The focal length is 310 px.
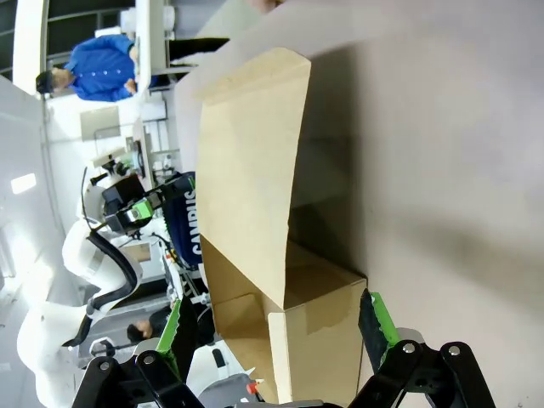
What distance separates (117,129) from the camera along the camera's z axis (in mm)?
5206

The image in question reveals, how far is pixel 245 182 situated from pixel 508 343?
0.242 m

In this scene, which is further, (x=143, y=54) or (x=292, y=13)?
(x=143, y=54)

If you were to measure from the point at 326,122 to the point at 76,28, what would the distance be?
642.5 centimetres

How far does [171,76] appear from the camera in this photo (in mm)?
1588

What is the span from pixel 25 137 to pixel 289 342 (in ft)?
16.839

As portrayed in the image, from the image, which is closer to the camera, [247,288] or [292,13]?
[292,13]

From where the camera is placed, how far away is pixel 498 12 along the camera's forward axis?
0.108 m

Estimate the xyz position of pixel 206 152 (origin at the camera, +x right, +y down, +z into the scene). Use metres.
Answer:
(-0.078, -0.071, 0.360)

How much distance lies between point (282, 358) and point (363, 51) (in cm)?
25.9

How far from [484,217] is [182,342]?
17.9 centimetres

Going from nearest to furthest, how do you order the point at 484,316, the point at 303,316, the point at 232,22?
the point at 484,316
the point at 303,316
the point at 232,22

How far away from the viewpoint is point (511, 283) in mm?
141

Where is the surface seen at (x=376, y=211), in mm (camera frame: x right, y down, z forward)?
(83, -1, 240)

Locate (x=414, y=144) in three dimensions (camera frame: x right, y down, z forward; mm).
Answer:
(96, -46, 192)

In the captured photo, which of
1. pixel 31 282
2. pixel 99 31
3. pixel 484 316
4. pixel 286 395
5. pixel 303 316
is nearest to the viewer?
pixel 484 316

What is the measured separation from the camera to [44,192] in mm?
4255

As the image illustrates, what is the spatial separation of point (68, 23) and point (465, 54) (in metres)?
6.633

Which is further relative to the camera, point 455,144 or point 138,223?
point 138,223

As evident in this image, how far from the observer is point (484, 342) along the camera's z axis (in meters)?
0.161

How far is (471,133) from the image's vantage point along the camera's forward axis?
151 mm

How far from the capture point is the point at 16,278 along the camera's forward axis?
8.083 feet

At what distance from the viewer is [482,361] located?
0.162 metres
